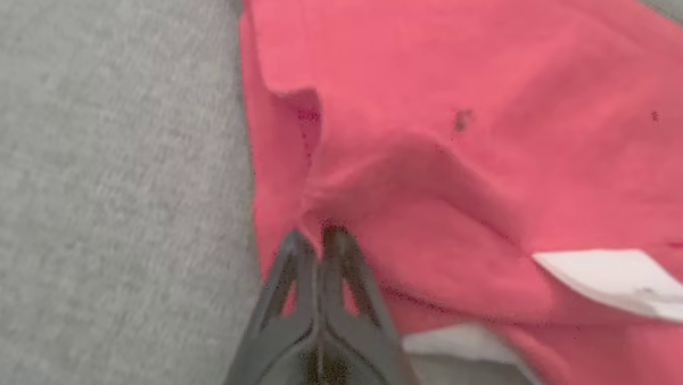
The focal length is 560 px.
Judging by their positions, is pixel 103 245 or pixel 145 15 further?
pixel 145 15

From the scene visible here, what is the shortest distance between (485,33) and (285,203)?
2.78 inches

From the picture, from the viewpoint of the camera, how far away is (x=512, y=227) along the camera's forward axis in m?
0.12

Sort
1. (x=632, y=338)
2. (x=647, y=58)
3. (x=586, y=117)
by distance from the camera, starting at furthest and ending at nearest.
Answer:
(x=647, y=58) > (x=586, y=117) > (x=632, y=338)

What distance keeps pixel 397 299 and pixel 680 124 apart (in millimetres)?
109

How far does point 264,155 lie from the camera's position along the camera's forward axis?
12.0 cm

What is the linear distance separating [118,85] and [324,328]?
7.6 centimetres

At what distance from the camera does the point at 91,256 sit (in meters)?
0.10

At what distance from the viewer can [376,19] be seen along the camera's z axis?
138 mm

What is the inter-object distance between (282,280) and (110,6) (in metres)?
0.09

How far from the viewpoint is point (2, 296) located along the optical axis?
3.47 inches

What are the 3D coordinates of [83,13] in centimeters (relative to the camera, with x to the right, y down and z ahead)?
(-6.2, -4.3, 13.0)

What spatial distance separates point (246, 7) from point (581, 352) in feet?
0.38

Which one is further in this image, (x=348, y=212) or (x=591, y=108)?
(x=591, y=108)

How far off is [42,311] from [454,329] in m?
0.08

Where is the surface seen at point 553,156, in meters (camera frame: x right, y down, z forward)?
(0.052, -0.009, 0.140)

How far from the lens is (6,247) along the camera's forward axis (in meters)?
0.09

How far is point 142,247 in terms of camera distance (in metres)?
0.10

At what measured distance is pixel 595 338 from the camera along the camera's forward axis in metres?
0.13

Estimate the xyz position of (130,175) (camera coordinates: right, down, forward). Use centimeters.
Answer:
(-4.2, -0.3, 11.0)

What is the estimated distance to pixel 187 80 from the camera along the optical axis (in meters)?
0.13

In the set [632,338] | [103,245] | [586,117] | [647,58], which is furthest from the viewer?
[647,58]

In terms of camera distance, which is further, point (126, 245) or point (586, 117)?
point (586, 117)
